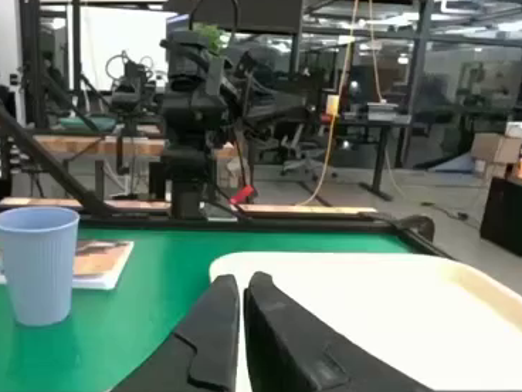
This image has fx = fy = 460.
Estimate how far from the lens the cup at [33, 229] is.
A: 11.9 inches B: 29.9 inches C: 18.8 inches
C
Lateral shift needed to align the end effector with the cup at [33, 229]?
A: right 7.6 inches B: left 7.6 inches
B
